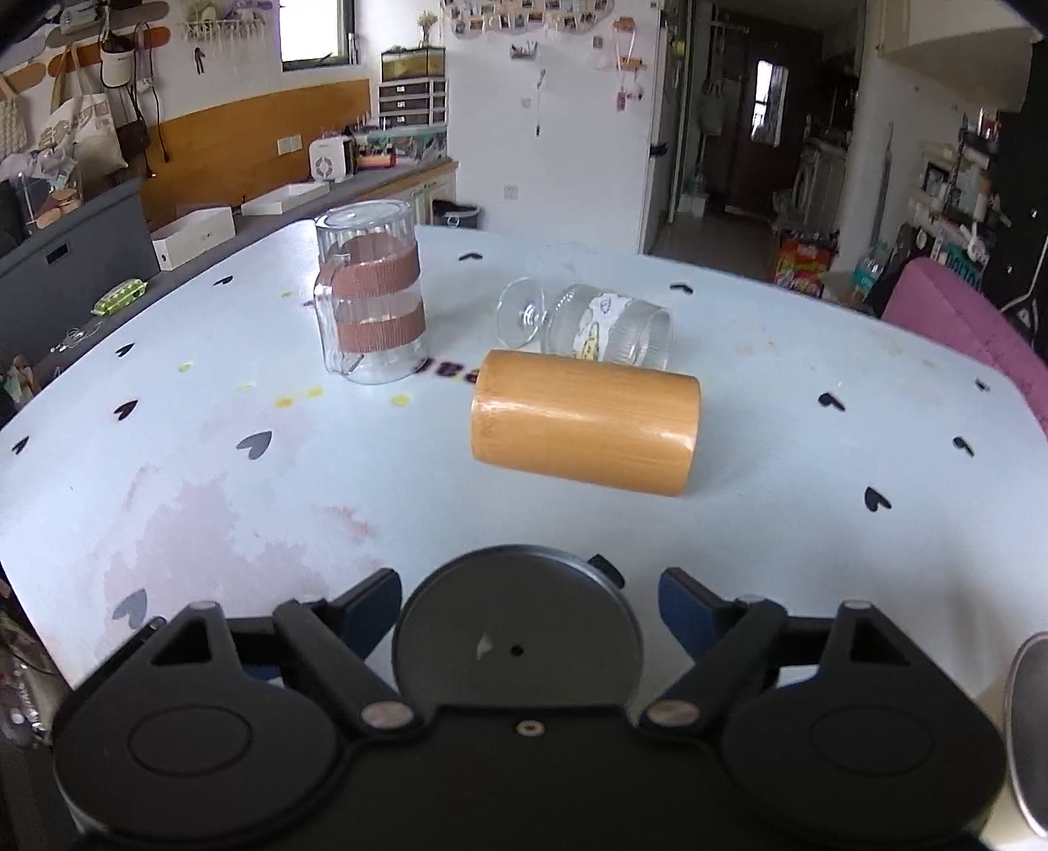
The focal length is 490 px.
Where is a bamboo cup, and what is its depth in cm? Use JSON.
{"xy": [583, 421], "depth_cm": 24.7}
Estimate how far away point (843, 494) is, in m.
0.283
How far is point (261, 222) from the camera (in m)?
1.487
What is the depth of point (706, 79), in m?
2.841
